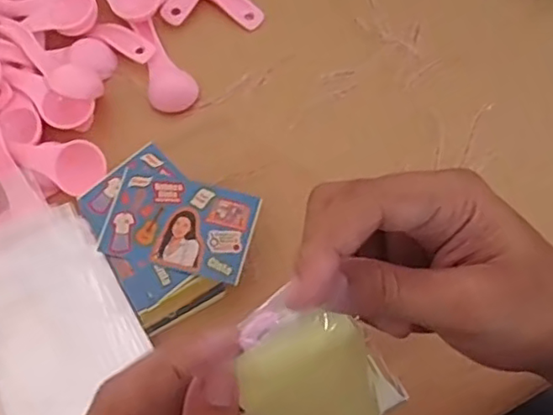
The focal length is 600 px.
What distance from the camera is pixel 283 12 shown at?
1.557 feet

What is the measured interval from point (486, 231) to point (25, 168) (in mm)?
305

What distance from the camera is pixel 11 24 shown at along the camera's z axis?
45.0 centimetres

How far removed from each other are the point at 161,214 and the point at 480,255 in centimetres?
20.8

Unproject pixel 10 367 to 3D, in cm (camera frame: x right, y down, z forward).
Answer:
(-15.7, 9.5, 34.9)

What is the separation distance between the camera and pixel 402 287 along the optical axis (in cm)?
23.5

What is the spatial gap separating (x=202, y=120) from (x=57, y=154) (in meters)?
0.100

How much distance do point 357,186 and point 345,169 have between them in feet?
0.614

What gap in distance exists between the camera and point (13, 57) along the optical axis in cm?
44.1

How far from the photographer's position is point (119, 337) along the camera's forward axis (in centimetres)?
35.5

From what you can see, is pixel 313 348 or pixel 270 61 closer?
pixel 313 348

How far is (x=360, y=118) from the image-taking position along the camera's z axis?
430 millimetres

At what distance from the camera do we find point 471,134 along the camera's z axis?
41.7 cm

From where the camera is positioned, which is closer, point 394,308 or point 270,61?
point 394,308

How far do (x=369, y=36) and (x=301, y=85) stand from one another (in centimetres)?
6.6

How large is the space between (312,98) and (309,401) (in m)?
0.241

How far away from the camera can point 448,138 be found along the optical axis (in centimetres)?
41.9

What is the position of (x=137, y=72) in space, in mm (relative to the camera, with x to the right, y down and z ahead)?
(-102, -99, 453)

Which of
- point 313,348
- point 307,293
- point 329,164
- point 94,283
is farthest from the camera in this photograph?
point 329,164

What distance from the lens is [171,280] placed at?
36.1cm

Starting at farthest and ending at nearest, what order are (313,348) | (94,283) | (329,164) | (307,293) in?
(329,164) → (94,283) → (313,348) → (307,293)

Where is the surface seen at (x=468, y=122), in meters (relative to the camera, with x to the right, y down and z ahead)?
(0.135, -0.060, 0.422)

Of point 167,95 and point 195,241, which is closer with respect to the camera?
point 195,241
